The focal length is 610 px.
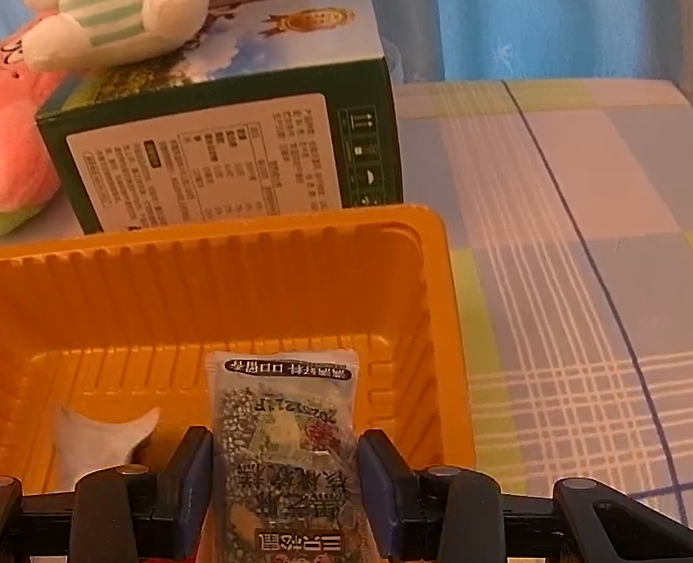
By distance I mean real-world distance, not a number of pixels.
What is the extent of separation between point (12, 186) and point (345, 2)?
0.257 m

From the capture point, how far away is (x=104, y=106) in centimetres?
32.1

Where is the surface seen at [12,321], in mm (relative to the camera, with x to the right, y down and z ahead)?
(-197, 23, 331)

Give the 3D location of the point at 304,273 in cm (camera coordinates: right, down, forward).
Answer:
(-2.1, -0.4, 31.0)

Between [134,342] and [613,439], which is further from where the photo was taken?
[134,342]

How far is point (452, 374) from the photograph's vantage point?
235 millimetres

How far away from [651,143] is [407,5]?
0.831ft

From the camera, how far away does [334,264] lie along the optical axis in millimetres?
307

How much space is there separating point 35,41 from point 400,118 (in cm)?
30.7

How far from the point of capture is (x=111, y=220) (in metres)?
0.370

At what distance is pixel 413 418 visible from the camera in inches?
10.46

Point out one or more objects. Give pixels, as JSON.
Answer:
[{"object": "white packet", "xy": [105, 439]}, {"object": "clear speckled snack packet", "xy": [284, 460]}]

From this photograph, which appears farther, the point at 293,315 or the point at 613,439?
the point at 293,315

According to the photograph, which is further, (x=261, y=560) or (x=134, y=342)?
(x=134, y=342)

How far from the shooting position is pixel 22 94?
413mm

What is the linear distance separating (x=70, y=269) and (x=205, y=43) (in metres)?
0.159

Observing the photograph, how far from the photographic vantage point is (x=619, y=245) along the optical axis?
0.373 metres

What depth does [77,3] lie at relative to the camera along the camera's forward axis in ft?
1.006
